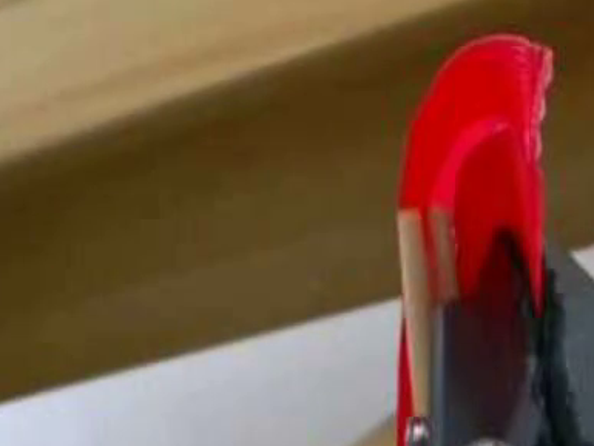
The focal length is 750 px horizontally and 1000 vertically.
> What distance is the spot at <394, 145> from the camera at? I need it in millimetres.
roughly 787 mm
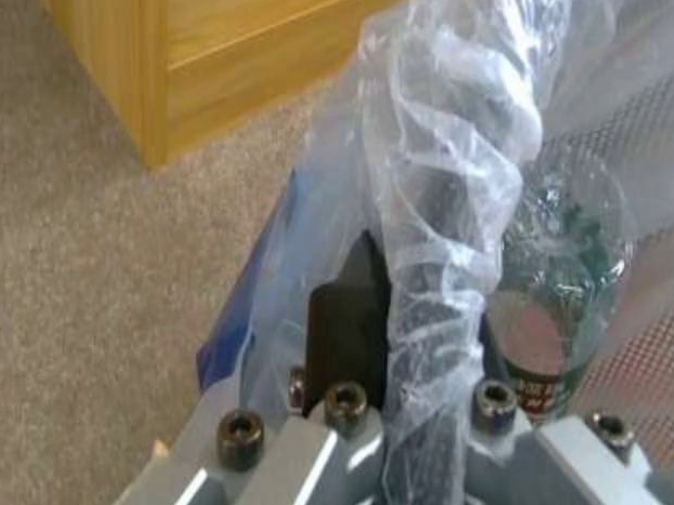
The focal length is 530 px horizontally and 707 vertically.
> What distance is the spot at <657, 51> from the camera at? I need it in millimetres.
roughly 150 mm
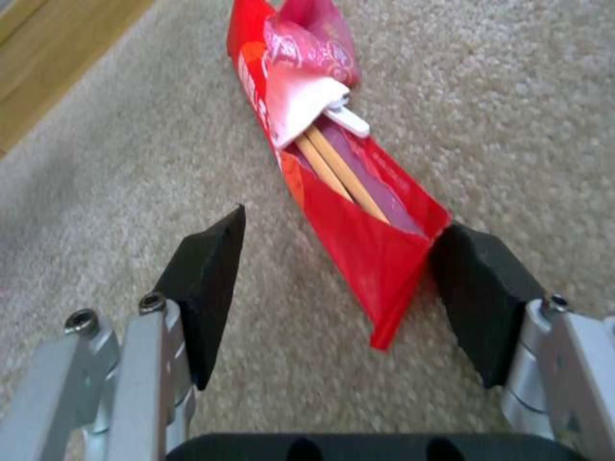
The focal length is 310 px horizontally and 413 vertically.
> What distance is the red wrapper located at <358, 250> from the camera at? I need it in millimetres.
roughly 126 mm
